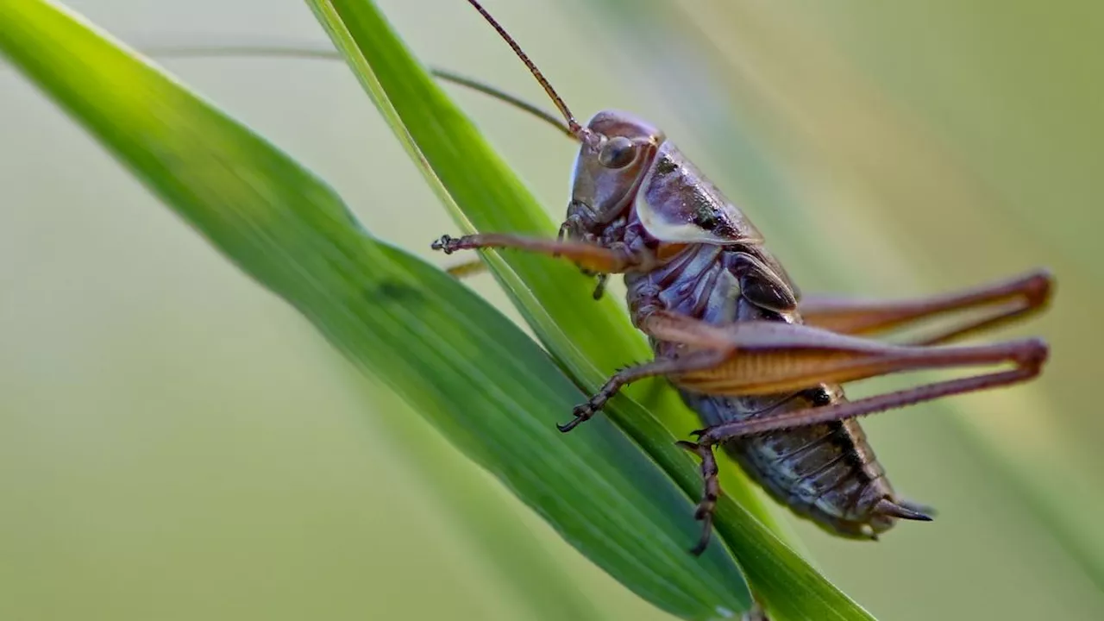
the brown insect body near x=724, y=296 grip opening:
0.5cm
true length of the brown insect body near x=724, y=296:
1.6cm
